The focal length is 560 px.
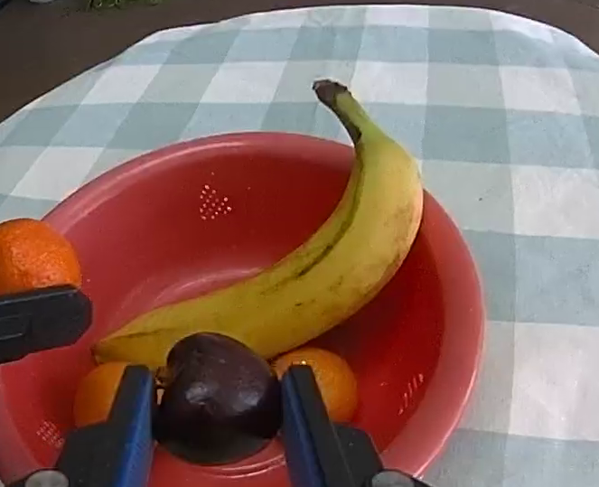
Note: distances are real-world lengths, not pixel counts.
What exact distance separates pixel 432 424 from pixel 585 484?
3.46 inches

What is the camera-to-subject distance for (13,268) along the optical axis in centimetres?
14.5

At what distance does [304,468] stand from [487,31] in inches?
15.82

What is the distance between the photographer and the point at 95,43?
1598mm

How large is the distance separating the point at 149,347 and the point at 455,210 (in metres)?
0.17

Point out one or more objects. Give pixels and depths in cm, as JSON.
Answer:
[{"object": "dark purple plum", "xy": [216, 396], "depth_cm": 10.7}, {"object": "banana", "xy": [340, 248], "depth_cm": 19.4}, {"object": "orange", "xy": [23, 258], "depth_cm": 14.7}, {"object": "red perforated bowl", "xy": [448, 336], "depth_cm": 17.7}]

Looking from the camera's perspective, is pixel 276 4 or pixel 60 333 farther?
pixel 276 4

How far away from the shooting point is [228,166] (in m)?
0.26

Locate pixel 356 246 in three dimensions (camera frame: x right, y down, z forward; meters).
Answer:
(0.020, 0.001, 0.194)

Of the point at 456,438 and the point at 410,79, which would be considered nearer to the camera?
the point at 456,438

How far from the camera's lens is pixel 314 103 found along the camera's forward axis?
36.3 cm

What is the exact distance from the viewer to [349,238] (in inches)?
7.63

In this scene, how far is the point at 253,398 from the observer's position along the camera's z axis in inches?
4.28

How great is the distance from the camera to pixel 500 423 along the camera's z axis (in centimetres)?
20.5

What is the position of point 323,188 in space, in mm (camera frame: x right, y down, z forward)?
(11, -25, 249)

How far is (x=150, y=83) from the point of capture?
41.3 centimetres

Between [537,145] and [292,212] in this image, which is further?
[537,145]

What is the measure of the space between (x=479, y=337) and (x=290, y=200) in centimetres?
11.9
